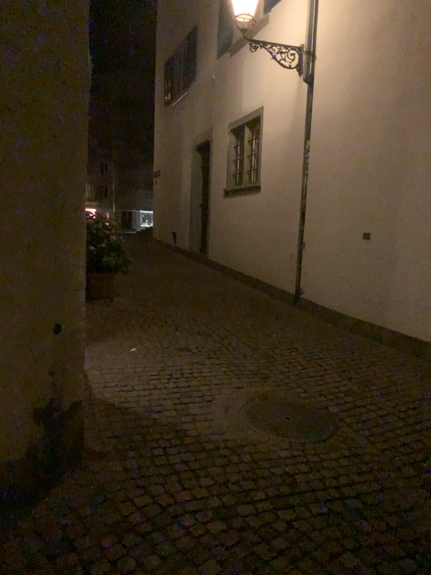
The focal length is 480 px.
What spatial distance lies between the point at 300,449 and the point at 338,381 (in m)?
1.31

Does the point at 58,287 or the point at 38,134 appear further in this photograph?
the point at 58,287

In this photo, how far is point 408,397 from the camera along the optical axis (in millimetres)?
4020

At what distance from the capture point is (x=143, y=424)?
3.38m

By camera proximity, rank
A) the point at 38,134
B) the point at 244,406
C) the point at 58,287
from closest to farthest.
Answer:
the point at 38,134, the point at 58,287, the point at 244,406

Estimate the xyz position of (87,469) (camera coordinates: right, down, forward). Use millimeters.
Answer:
(-738, 1093, 2777)

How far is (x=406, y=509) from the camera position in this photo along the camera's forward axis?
263 cm

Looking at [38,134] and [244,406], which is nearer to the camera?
[38,134]

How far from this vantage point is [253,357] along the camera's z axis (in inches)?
196

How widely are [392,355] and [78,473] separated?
3.47 metres

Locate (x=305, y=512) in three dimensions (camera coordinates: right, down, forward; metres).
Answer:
(0.48, 1.22, 2.53)

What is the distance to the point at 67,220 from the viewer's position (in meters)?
2.52

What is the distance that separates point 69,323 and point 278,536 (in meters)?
1.53

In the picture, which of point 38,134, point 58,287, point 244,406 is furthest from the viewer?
point 244,406

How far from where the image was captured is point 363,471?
9.77 ft

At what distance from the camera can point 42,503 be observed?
2471 millimetres

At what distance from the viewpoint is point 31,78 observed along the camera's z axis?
7.62 feet

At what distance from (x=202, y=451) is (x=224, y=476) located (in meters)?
0.31

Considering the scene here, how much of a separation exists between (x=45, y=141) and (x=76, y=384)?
1.38m

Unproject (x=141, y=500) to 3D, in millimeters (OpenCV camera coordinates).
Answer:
(-388, 1163, 2531)

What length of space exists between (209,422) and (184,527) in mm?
1193

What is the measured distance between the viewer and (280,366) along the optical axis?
4.76 meters
